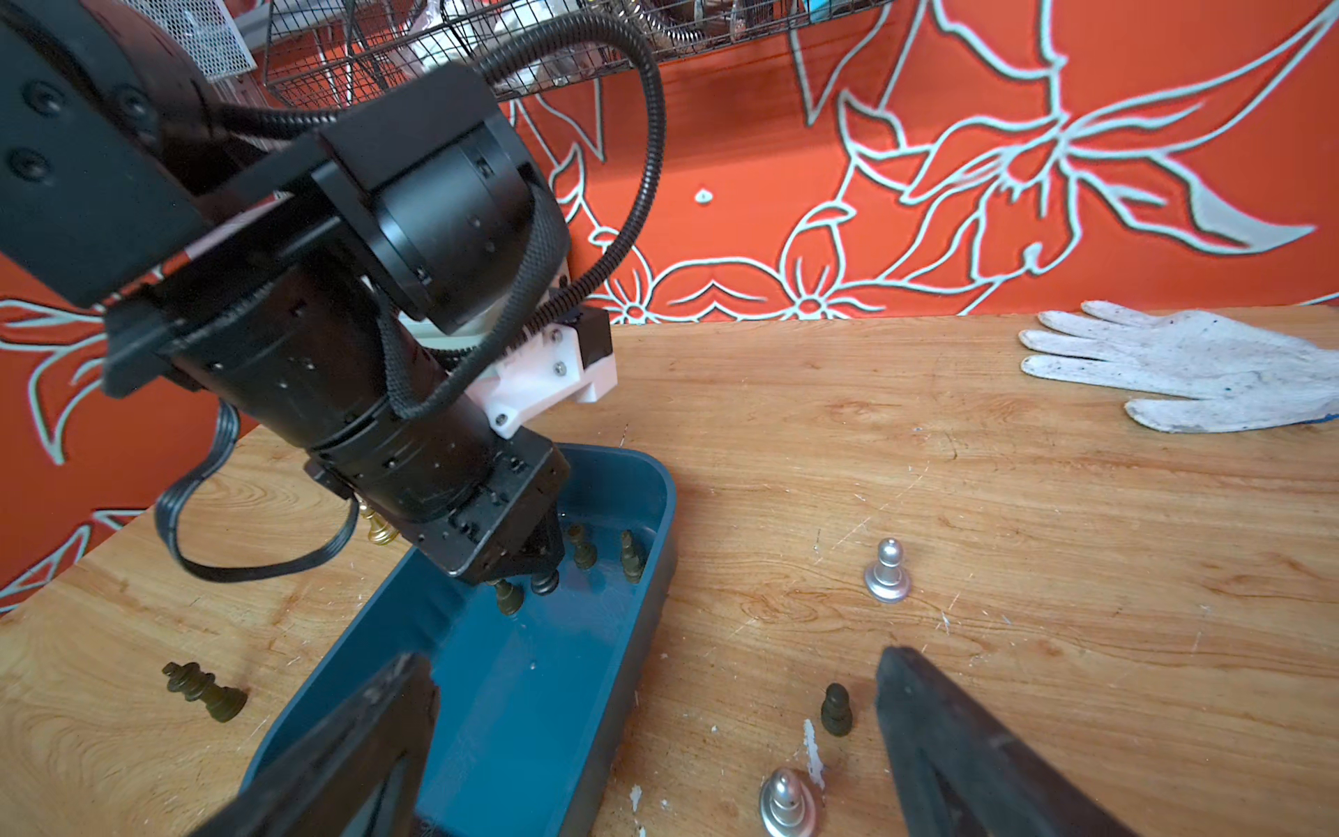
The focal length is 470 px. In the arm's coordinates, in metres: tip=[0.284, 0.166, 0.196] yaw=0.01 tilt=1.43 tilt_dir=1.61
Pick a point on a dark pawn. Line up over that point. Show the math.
Dark pawn: at (835, 711)
Where the gripper would land: below the image
Error right in the image ≈ 0.055 m
Error up in the image ≈ 0.061 m
Image right, in the arm's axes = (cos(yaw), sin(yaw)) = (cos(0.01), sin(0.01)) = (1.000, 0.010)
Image up, in the arm's axes = (-sin(yaw), cos(yaw)) = (-0.010, 1.000)
Move = error right * image right + error up * image up = 0.055 * (1.000, 0.010) + 0.061 * (-0.010, 1.000) = (0.054, 0.062) m
New position = tip + move = (0.284, 0.166) + (0.054, 0.062) = (0.338, 0.228) m
Length of the move = sqrt(0.054^2 + 0.062^2) = 0.082 m
Lined up to begin with (within 0.02 m)? 0.082 >= 0.02, so no
